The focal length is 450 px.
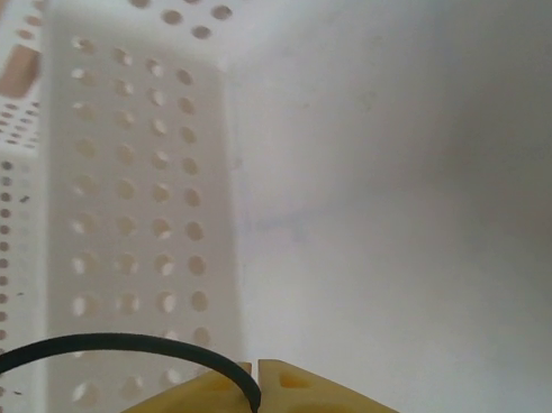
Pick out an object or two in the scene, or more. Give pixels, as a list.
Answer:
- single black cable (56,346)

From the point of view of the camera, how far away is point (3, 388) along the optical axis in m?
0.34

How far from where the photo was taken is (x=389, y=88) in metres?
0.15

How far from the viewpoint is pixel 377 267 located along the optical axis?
146mm

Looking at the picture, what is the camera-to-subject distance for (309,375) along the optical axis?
82 mm

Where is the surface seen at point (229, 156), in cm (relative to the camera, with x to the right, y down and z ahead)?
(-2.2, -2.3, 20.7)

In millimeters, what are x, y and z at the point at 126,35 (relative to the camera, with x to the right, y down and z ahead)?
(-65, -74, 189)

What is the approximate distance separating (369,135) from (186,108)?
0.302 ft

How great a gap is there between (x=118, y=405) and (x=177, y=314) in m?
0.04

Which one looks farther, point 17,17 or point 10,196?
point 10,196

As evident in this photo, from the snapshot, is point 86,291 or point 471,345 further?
point 86,291

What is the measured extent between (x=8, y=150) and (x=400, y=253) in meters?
0.37

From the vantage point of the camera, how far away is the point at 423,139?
0.14 meters

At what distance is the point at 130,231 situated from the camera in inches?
6.67

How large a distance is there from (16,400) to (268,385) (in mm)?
358

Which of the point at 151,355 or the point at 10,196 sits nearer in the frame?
the point at 151,355

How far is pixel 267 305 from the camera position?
0.18 meters

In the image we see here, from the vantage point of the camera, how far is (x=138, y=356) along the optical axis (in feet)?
0.52
